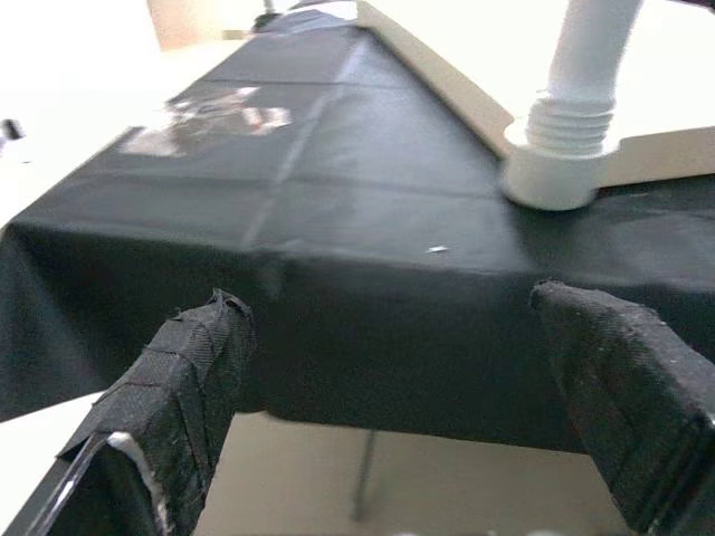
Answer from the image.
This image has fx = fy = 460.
depth of the spot at [74, 229] ... 25.7 cm
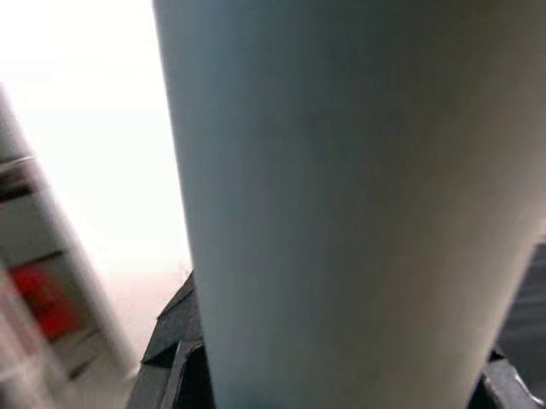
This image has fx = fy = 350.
depth of the spot at [438, 342] ... 5.3 cm
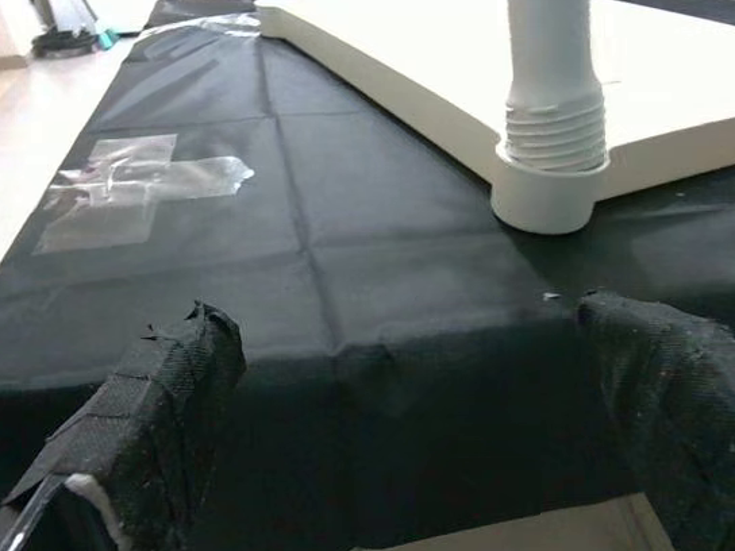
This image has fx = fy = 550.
depth of the spot at [699, 494] ... 7.0 cm
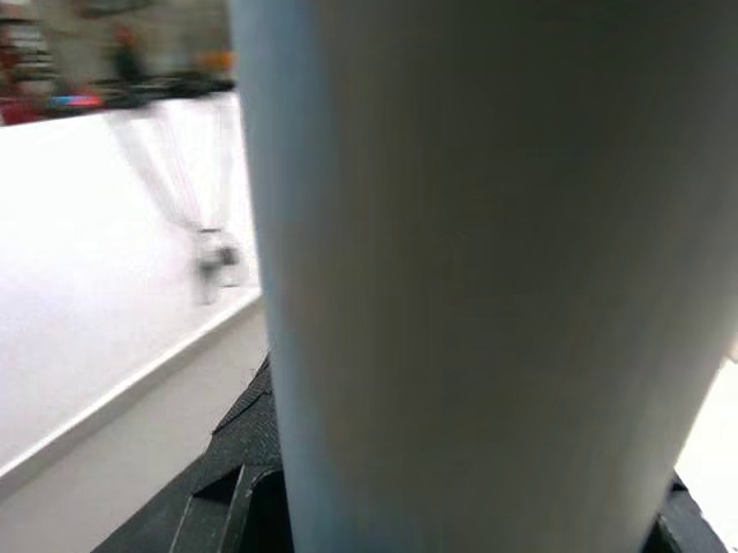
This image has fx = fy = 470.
depth of the spot at [513, 257] ... 4.2 cm
